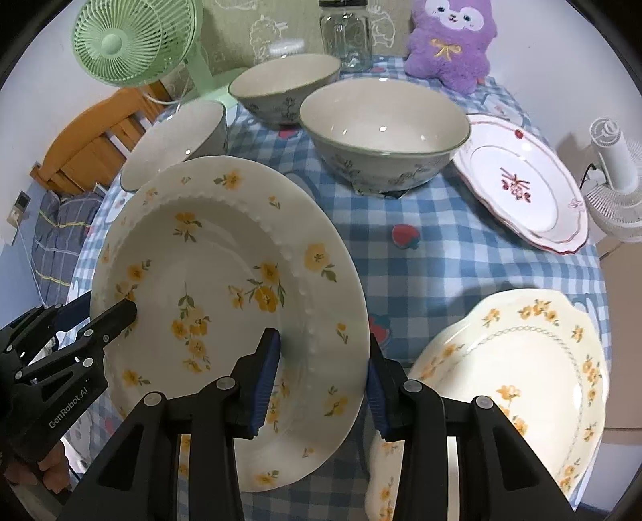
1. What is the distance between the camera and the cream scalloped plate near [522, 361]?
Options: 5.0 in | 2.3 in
5.0 in
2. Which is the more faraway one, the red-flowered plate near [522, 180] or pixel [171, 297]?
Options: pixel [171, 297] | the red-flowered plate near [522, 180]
the red-flowered plate near [522, 180]
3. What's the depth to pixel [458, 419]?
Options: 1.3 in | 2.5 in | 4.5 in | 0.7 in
2.5 in
